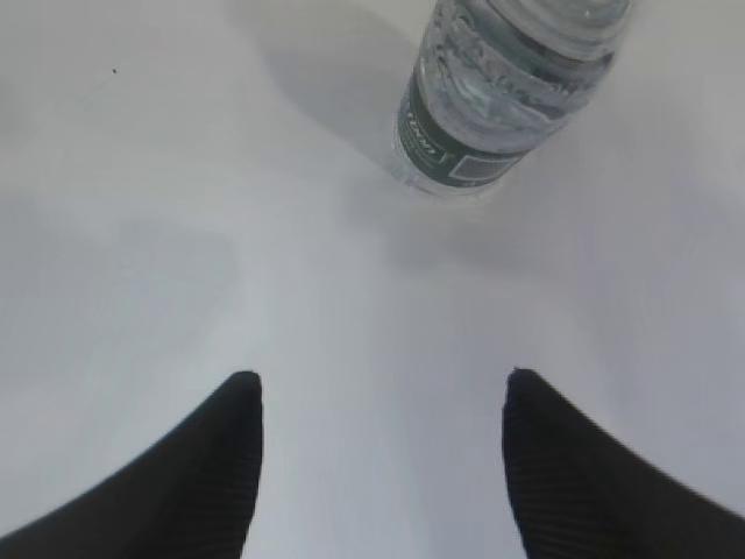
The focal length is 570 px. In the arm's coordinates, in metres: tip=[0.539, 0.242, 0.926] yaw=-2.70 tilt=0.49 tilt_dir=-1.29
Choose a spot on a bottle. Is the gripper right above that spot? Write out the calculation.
Bottle: at (505, 69)
Going straight down, the gripper lands at: (350, 366)
Gap right in the image ≈ 0.036 m
Gap up in the image ≈ 0.089 m
Image right, in the arm's axes = (cos(yaw), sin(yaw)) = (cos(-2.70), sin(-2.70)) = (-0.904, -0.427)
Image up, in the arm's axes = (-sin(yaw), cos(yaw)) = (0.427, -0.904)
Move = gap right · image right + gap up · image up = 0.036 · (-0.904, -0.427) + 0.089 · (0.427, -0.904) = (0.005, -0.096) m
Goal = tip + move = (0.539, 0.242) + (0.005, -0.096) = (0.544, 0.146) m
Length of the move = √(0.005² + (-0.096)²) = 0.096 m
Lined up (within 0.02 m)? 0.096 ≥ 0.02, so no
